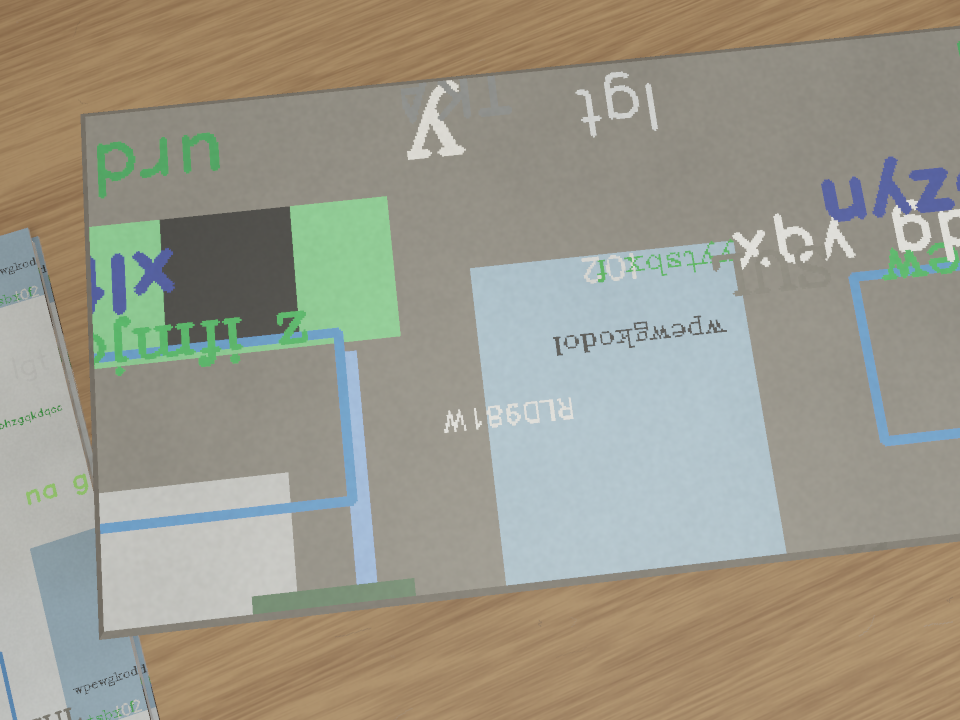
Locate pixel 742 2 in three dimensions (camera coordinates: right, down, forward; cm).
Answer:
(8.8, -12.0, 36.3)

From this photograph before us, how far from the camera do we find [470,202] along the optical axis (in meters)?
0.12

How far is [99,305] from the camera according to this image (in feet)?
0.38

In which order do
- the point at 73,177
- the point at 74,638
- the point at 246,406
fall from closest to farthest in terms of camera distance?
the point at 246,406
the point at 74,638
the point at 73,177

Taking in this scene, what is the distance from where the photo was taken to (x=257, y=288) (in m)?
0.12

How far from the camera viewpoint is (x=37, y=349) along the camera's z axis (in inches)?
12.87

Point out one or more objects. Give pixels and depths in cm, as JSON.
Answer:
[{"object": "box", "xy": [523, 329], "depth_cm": 11.7}]

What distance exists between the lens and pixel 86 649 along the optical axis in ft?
1.01

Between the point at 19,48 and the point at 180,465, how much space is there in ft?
0.97

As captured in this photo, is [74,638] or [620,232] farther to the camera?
[74,638]

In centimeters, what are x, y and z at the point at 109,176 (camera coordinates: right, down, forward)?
(-4.1, -2.1, 12.0)

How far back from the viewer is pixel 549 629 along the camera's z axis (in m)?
0.32

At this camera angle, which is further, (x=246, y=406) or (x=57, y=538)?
(x=57, y=538)

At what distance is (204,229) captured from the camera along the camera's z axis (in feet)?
0.39

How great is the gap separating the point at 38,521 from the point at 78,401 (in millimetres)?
38

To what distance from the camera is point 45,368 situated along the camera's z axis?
1.068 feet

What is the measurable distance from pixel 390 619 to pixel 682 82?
23.0 cm

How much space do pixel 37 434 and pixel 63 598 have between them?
49 millimetres
